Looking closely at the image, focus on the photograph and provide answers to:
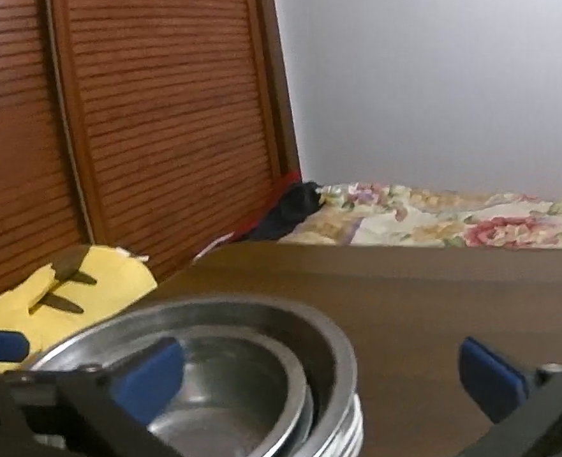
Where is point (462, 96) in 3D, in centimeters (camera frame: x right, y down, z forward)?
(82.5, -61.1, 200.5)

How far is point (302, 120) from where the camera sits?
2503 mm

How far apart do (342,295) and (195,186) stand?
2.802ft

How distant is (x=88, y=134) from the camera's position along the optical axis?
0.908 metres

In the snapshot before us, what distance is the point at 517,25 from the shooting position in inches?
69.12

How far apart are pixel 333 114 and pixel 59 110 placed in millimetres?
1716

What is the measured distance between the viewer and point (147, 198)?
1.060 m

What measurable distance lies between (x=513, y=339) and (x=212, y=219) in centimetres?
103.3

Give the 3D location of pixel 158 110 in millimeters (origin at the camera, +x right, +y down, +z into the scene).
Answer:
(-294, -278, 1076)

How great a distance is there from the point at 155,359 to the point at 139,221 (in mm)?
975

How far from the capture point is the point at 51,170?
2.870ft

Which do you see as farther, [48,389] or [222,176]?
[222,176]

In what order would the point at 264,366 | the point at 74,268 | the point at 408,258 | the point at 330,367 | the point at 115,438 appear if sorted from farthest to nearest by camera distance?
the point at 74,268, the point at 408,258, the point at 264,366, the point at 330,367, the point at 115,438

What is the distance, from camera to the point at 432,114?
210.9 centimetres

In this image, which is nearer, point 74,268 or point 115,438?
point 115,438

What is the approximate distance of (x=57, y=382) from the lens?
0.083 meters

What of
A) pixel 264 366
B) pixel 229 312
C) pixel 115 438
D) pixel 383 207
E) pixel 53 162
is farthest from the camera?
pixel 383 207

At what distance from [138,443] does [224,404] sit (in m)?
0.163

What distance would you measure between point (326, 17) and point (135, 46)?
151.1 centimetres

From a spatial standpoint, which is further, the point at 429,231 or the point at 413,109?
the point at 413,109

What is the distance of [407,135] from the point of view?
2.212 metres

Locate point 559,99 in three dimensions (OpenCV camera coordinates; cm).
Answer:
(121.1, -57.2, 176.0)

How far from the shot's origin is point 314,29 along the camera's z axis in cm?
229.0
